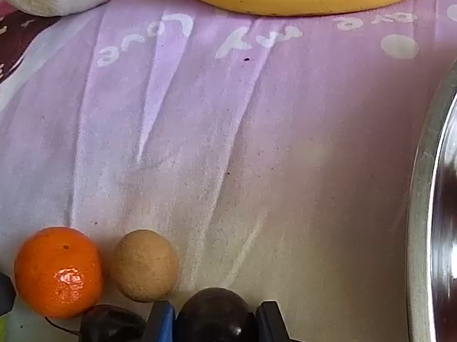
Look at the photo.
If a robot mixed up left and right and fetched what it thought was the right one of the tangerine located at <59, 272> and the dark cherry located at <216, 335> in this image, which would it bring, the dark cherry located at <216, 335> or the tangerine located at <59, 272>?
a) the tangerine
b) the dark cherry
a
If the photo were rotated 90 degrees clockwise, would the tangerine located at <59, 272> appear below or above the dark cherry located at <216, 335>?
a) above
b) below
a
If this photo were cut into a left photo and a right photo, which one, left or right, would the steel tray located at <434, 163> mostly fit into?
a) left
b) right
b
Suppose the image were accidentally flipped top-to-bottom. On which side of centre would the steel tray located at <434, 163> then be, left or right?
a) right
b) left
a
